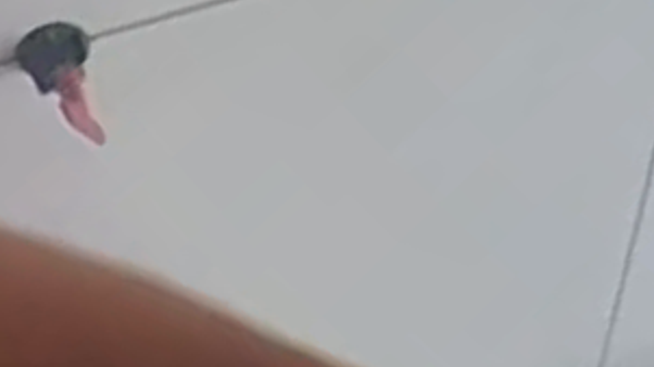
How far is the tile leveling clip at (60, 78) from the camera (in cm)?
66.2
